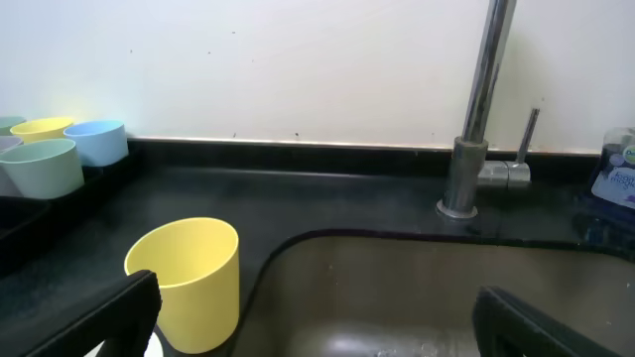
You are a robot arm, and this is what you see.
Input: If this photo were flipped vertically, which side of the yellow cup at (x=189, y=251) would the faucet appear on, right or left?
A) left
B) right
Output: B) right
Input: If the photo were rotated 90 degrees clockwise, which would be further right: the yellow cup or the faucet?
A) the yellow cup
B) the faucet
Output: B) the faucet
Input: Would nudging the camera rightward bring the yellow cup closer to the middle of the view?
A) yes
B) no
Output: B) no
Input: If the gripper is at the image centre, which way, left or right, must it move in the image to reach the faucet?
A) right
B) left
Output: A) right
